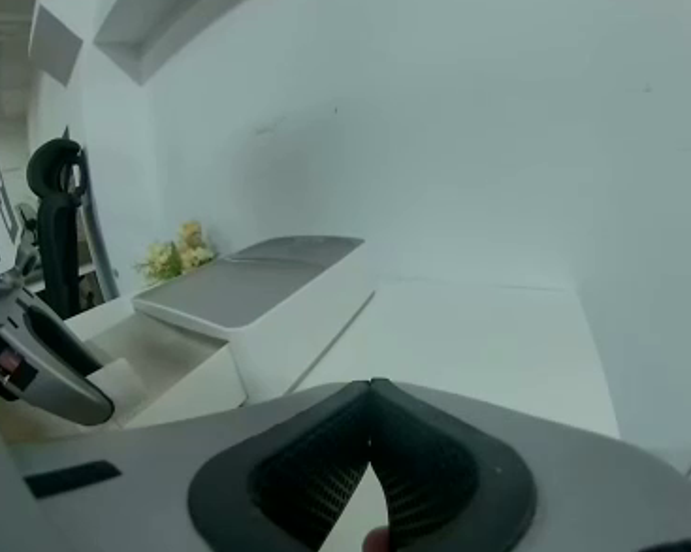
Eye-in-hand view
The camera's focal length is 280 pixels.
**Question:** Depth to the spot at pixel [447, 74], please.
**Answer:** Approximately 0.305m.

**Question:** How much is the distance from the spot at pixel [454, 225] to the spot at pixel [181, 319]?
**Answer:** Approximately 0.351m.

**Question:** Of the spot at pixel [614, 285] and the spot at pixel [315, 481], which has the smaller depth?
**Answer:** The spot at pixel [315, 481].

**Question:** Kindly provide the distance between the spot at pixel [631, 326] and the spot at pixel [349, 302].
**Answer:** Approximately 0.401m.

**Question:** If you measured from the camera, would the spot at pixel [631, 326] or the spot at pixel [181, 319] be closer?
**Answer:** The spot at pixel [181, 319].

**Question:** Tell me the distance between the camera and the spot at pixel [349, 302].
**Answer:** Approximately 0.355m.

